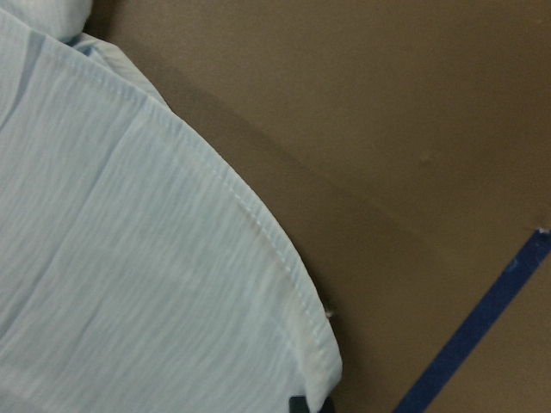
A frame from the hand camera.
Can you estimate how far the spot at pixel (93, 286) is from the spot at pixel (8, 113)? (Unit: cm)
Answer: 9.8 cm
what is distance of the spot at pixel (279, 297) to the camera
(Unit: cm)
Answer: 16.4 cm
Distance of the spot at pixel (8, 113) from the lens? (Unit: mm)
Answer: 198 mm
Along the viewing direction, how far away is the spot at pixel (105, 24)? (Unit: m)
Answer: 0.195 m
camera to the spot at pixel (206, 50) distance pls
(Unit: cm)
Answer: 18.7 cm
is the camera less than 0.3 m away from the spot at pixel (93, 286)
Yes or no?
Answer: Yes
